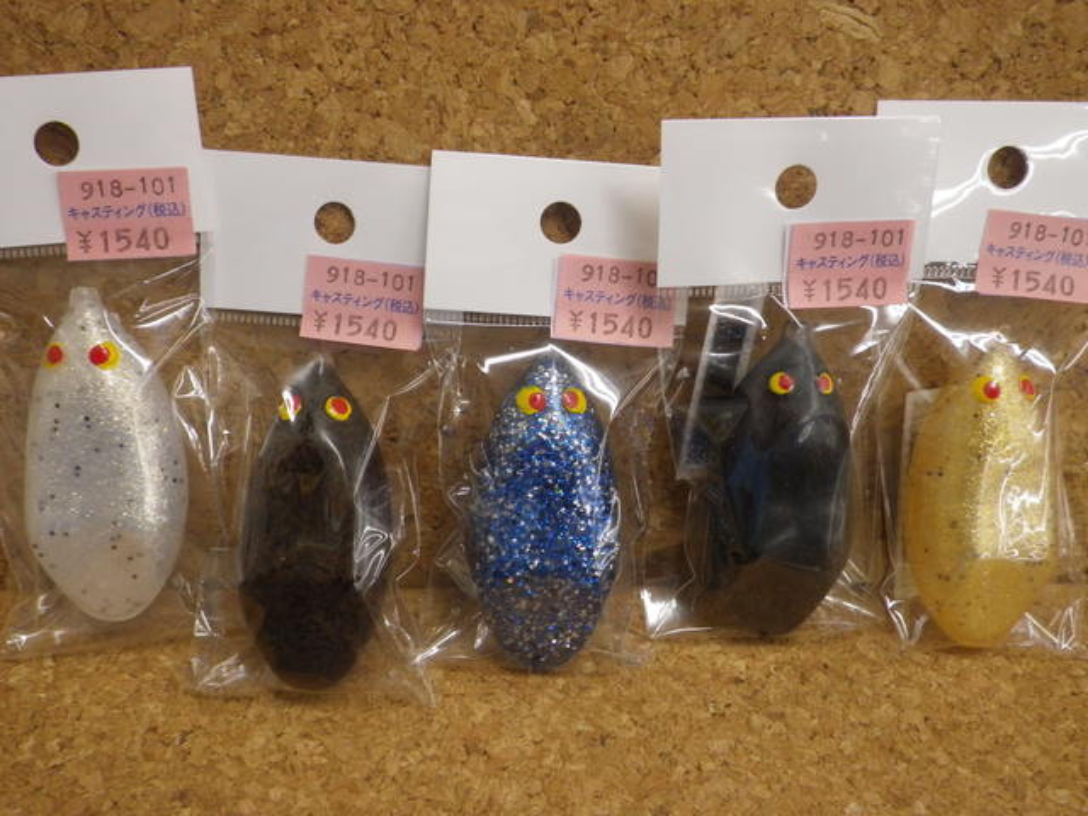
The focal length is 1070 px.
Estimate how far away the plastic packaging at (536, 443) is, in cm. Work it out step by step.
Edges: (549, 158), (549, 672)
Physical span: about 9.8 cm
Apparent span = 672 - 158 = 514 px
Distance = focal length * physical span / apparent span = 1070 * 9.8 / 514 = 20.4 cm
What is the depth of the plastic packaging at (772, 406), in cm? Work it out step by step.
Edges: (794, 119), (772, 638)
Physical span: about 10.0 cm
Apparent span = sqrt((794 - 772)^2 + (638 - 119)^2) = 519 px
Distance = focal length * physical span / apparent span = 1070 * 10.0 / 519 = 20.6 cm
